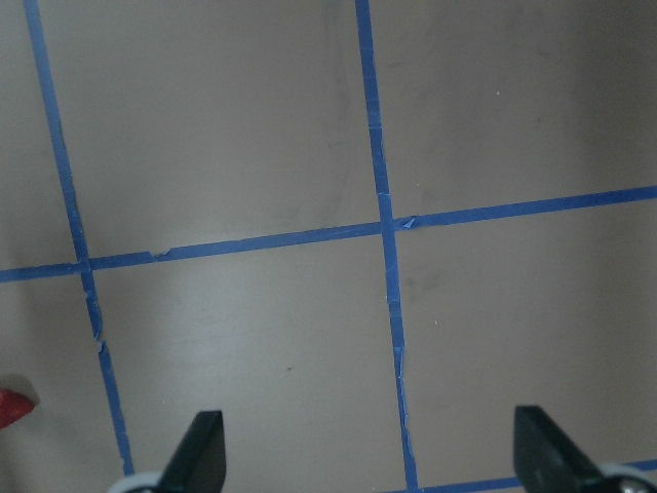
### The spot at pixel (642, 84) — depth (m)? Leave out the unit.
0.355

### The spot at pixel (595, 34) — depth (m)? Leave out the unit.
0.349

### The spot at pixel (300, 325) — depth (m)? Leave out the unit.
0.389

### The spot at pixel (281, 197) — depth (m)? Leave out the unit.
0.371

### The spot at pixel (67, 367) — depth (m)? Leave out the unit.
0.395

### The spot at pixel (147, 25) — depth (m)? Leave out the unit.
0.349

